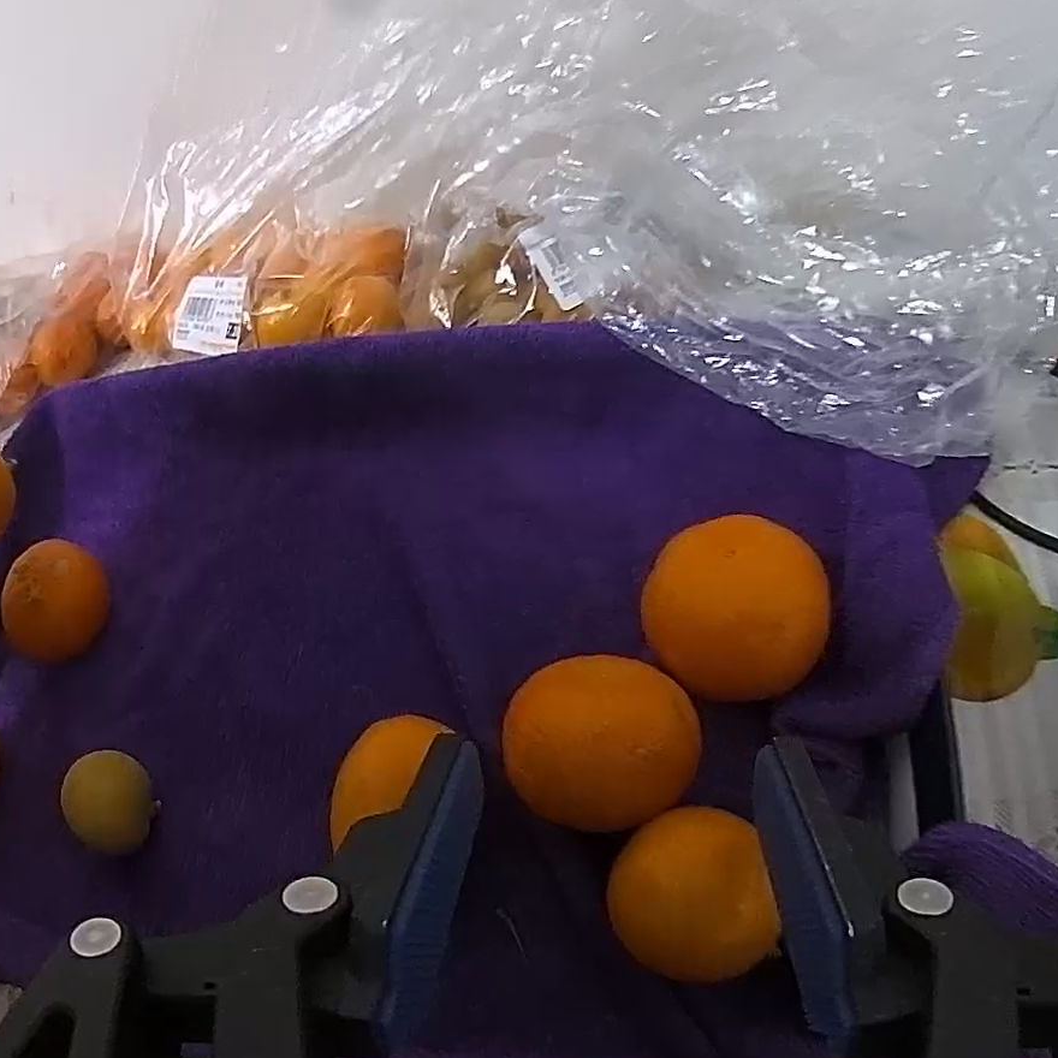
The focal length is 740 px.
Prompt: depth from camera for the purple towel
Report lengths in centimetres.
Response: 21.7 cm

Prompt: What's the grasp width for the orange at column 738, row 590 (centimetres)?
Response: 4.1 cm

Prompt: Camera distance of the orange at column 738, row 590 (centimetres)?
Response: 15.2 cm

